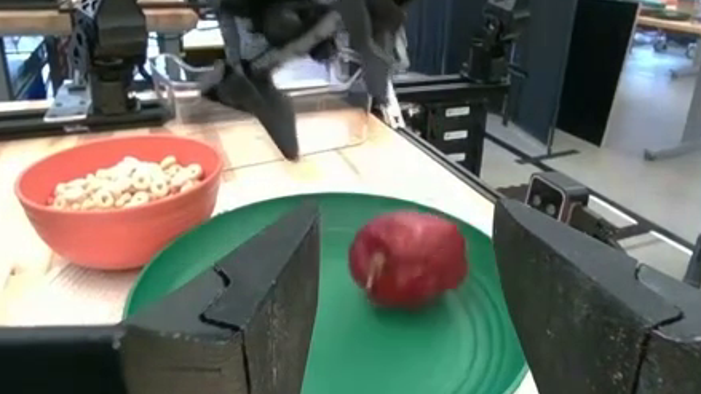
Say whether the dark red apple is less than 10 centimetres from the pincer tips. Answer: no
